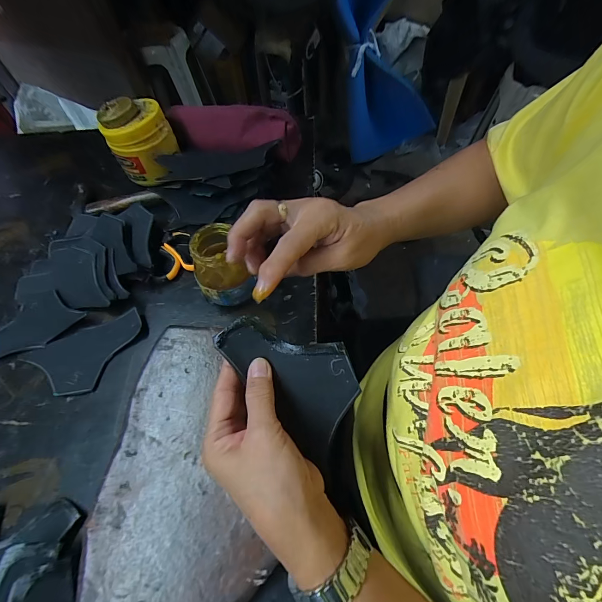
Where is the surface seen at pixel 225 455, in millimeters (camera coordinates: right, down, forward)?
(-50, 103, 214)

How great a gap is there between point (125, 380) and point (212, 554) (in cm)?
19.6

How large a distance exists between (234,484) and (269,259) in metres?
0.152

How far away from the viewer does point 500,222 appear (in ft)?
0.734

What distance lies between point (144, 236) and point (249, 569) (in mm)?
379

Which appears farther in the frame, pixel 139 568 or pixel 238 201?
pixel 238 201

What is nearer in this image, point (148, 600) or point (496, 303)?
point (496, 303)

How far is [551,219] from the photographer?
0.185 meters

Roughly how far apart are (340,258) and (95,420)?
30.2 cm

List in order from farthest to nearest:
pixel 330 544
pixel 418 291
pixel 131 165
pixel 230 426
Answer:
pixel 418 291, pixel 131 165, pixel 230 426, pixel 330 544

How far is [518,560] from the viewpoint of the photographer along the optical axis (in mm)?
144

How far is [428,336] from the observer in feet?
0.895

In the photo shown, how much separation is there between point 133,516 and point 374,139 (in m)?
1.950

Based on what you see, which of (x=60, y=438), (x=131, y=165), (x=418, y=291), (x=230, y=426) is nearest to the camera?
(x=230, y=426)

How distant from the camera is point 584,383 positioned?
0.144 metres

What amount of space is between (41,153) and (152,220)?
380mm

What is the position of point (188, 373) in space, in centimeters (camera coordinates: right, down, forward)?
(-11.6, 7.5, 33.0)

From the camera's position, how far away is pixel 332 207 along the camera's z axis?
0.858 feet

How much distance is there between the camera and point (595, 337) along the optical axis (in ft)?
0.479

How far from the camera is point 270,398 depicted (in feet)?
0.753

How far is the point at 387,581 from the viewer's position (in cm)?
20.5

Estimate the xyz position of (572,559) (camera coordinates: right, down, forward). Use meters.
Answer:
(0.110, 0.105, 0.130)

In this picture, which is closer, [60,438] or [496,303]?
[496,303]
